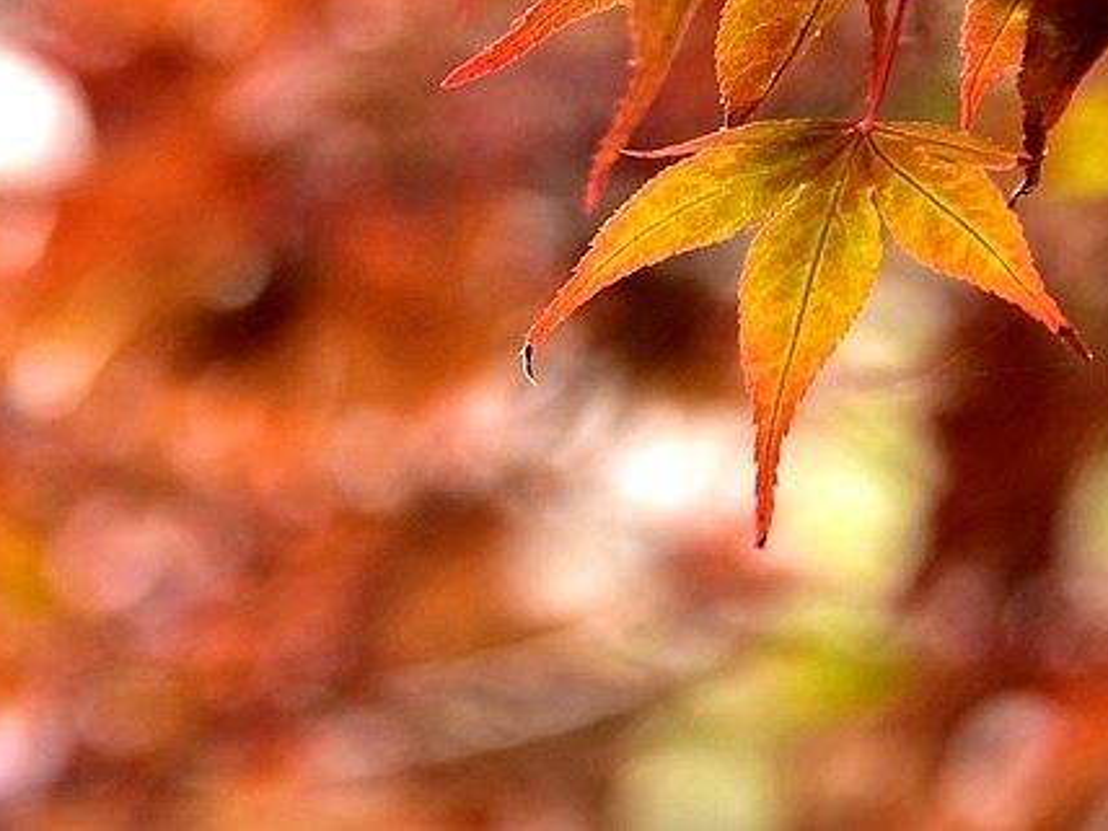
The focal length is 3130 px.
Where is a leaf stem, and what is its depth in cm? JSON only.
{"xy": [894, 32], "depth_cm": 35.5}
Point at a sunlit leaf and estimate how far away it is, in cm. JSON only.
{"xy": [814, 242], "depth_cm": 37.1}
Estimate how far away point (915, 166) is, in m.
0.369
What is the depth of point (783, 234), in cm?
37.1
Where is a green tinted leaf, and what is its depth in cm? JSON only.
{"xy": [803, 304], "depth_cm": 37.0}
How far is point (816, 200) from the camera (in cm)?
36.9
